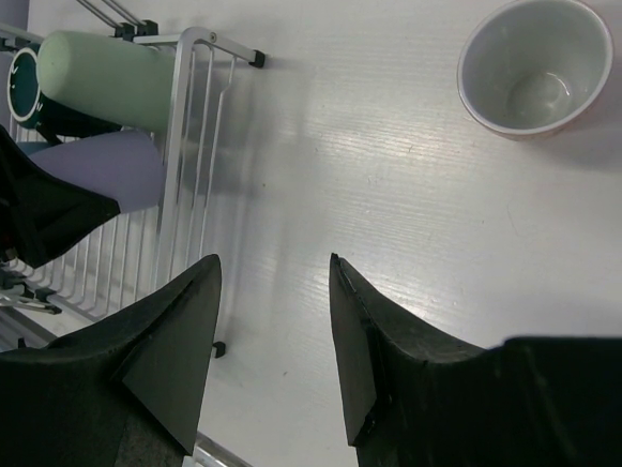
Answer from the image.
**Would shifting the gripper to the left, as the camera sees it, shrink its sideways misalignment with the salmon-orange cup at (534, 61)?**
no

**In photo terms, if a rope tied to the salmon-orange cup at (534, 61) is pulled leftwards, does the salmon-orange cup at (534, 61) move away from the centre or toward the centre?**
toward the centre

